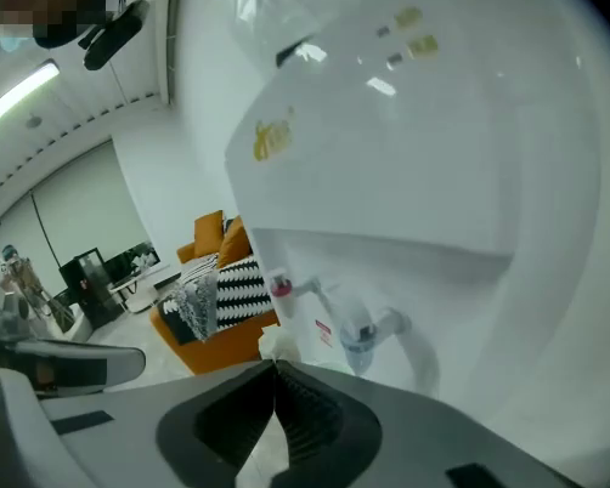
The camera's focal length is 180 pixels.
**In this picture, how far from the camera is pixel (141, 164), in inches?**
78.1 inches

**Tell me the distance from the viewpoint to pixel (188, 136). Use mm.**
2001 millimeters

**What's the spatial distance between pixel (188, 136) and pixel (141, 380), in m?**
2.706 meters

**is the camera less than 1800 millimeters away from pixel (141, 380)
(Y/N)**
Y

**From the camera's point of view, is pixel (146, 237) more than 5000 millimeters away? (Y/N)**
N

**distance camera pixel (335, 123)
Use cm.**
8.4 centimeters

